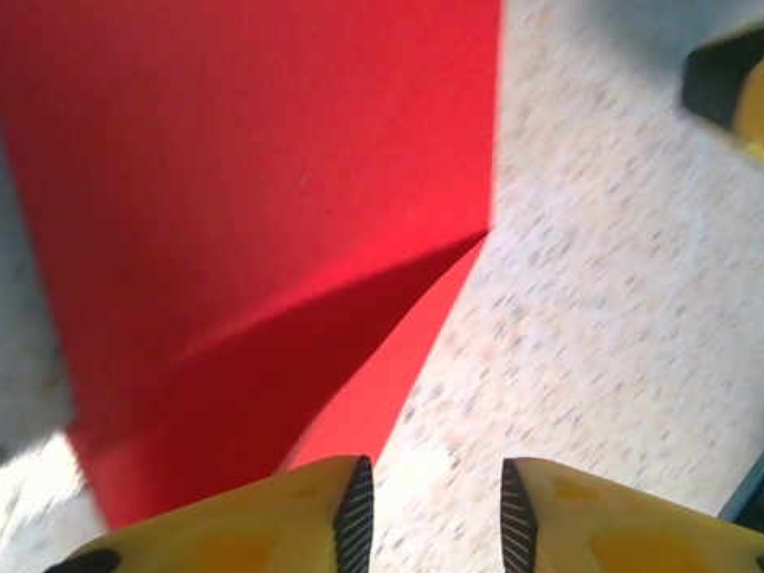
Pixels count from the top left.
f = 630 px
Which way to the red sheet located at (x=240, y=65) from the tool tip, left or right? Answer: left
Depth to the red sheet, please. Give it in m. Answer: 0.108 metres
